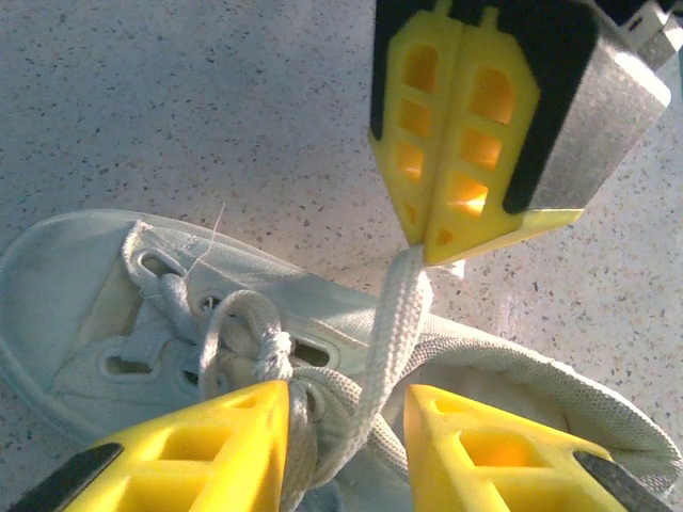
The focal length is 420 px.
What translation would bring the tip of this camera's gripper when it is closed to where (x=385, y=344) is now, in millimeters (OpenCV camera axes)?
(10, -12, 11)

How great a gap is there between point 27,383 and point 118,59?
0.20 metres

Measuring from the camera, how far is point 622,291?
0.765 feet

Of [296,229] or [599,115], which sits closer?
[599,115]

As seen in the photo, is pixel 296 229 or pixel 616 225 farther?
pixel 616 225

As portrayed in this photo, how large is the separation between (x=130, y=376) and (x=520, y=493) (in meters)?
0.13

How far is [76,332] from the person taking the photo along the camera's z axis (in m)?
0.14

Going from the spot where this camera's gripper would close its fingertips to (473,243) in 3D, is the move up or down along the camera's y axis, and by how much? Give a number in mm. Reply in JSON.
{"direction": "up", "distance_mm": 37}

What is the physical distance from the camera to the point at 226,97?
0.25 metres

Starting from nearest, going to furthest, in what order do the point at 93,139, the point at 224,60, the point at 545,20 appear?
the point at 545,20 < the point at 93,139 < the point at 224,60

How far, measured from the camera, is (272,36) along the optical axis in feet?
0.90

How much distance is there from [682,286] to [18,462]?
34.5 centimetres

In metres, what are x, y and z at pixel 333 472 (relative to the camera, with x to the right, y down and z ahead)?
(-0.002, 0.056, 0.107)

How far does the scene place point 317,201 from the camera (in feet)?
0.76

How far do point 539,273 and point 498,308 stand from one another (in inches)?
1.35

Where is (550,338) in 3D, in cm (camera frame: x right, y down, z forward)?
(11.0, 4.4, 21.7)

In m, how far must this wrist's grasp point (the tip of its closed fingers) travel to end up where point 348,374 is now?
0.03

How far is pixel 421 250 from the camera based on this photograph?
0.372 ft

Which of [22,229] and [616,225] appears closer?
[22,229]

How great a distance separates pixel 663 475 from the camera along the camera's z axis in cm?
11.1

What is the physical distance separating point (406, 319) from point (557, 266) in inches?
6.58

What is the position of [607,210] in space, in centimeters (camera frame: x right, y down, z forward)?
(16.4, -2.8, 25.3)

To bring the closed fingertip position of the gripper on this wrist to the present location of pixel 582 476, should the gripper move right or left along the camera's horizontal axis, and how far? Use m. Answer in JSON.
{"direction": "right", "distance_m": 0.032}

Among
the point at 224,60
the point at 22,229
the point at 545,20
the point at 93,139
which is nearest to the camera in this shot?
the point at 545,20

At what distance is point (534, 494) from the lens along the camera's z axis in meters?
0.06

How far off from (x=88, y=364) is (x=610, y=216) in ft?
0.93

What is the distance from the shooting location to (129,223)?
16.5 cm
